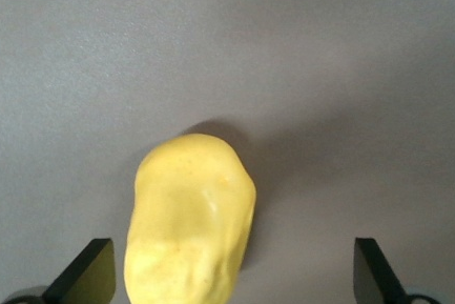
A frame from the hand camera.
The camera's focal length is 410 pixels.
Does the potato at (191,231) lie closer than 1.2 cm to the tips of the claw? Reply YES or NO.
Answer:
NO
